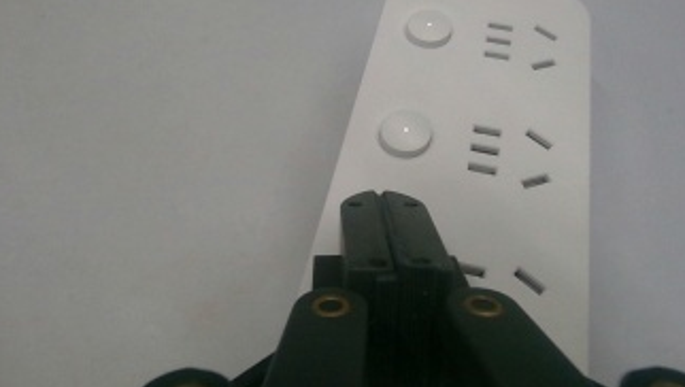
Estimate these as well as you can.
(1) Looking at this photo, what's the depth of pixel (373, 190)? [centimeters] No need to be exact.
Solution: Around 11 cm.
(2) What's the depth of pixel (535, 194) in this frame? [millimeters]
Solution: Estimated at 120 mm.
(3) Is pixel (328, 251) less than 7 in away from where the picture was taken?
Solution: Yep
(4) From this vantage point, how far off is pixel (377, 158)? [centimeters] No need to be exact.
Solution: 13 cm from the camera.
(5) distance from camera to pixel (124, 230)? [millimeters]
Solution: Roughly 150 mm.
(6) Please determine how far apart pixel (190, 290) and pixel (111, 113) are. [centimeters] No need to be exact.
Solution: Estimated: 8 cm.
